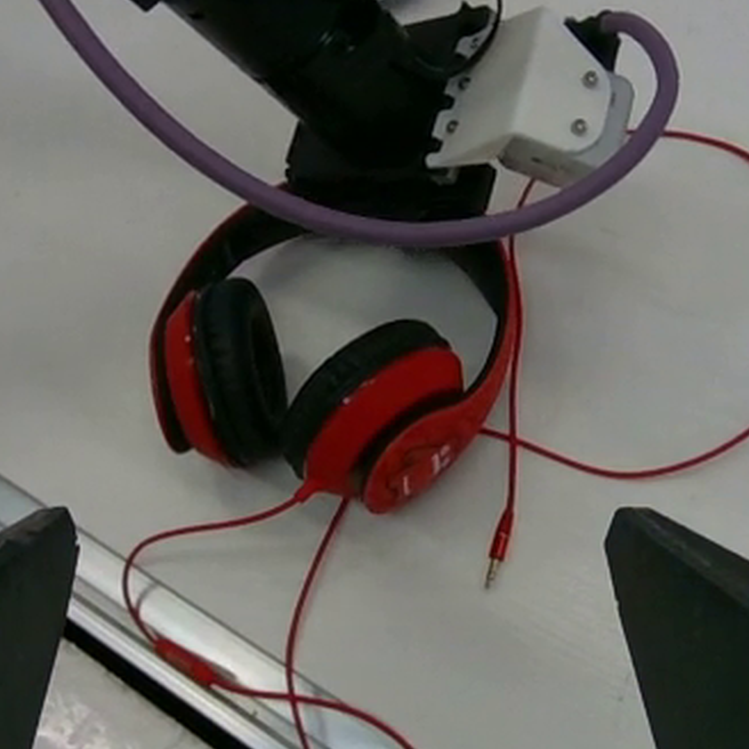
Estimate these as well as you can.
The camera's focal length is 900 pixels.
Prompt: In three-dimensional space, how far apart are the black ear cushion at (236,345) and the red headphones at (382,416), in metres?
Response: 0.07 metres

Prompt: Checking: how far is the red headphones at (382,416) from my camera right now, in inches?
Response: 14 inches

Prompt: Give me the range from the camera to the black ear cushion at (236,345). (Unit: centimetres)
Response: 39 centimetres

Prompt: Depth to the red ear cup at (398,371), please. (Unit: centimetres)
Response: 37 centimetres

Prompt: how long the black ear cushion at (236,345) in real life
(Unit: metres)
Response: 0.08 metres

